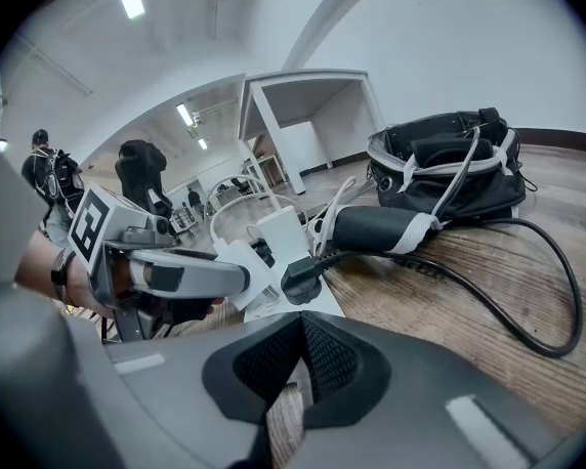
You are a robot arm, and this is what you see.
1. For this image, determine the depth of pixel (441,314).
Around 0.081 m
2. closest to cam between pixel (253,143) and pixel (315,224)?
Pixel (315,224)
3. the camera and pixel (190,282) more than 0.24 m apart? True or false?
False
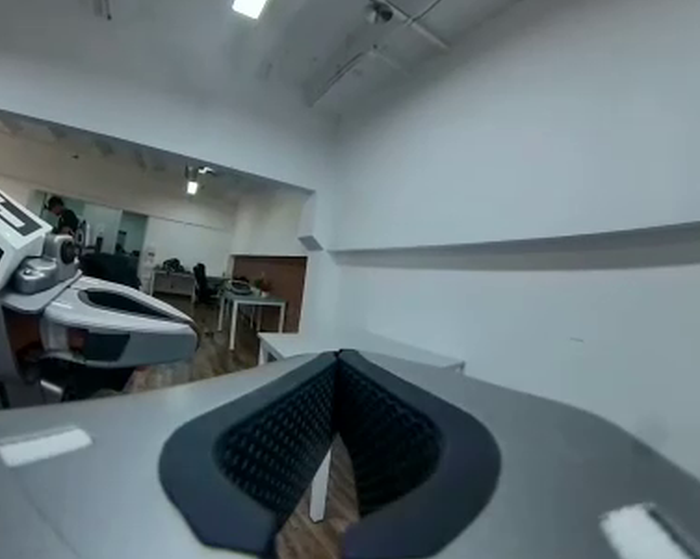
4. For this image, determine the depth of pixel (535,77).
Around 1.126 m
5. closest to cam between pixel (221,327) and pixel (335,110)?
Pixel (335,110)
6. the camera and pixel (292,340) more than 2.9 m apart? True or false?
False
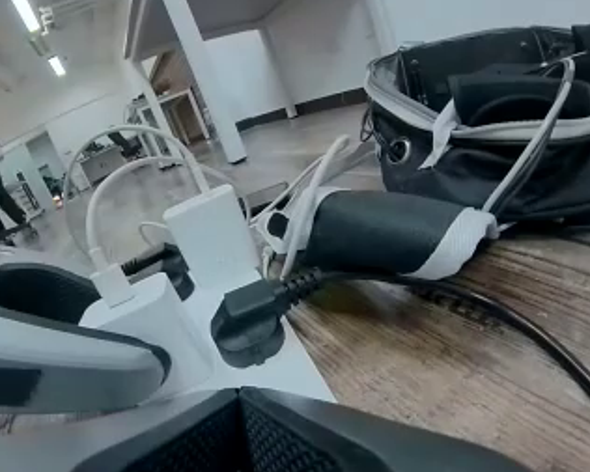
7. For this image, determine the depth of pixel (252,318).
Around 0.125 m
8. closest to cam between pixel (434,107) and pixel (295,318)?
Pixel (295,318)
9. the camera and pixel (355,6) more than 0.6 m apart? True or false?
True
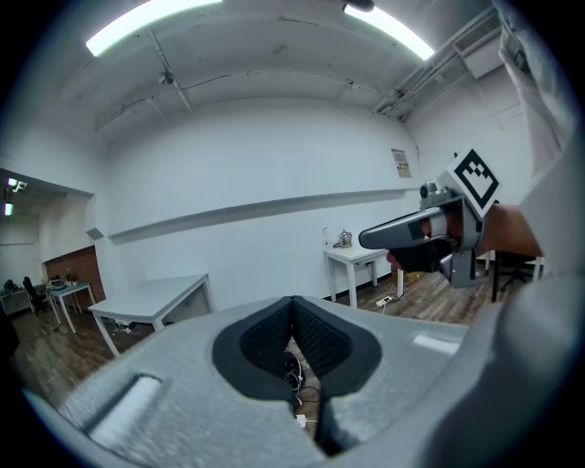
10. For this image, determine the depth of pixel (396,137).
Around 1.961 m
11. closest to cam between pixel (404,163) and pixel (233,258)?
Pixel (233,258)
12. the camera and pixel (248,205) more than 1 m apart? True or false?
True
